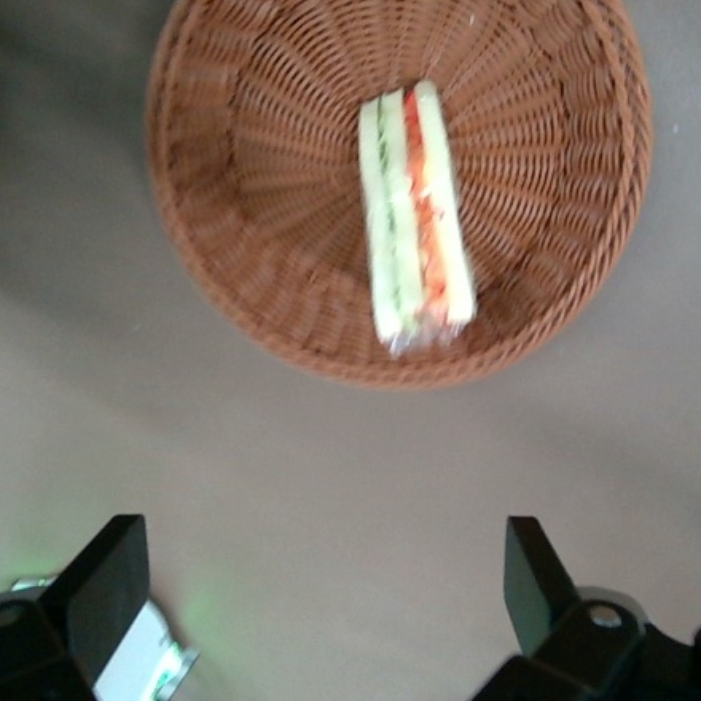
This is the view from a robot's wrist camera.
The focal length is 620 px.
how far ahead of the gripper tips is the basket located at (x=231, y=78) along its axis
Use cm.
Approx. 25.6 centimetres.
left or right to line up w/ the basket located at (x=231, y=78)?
I'm going with left.
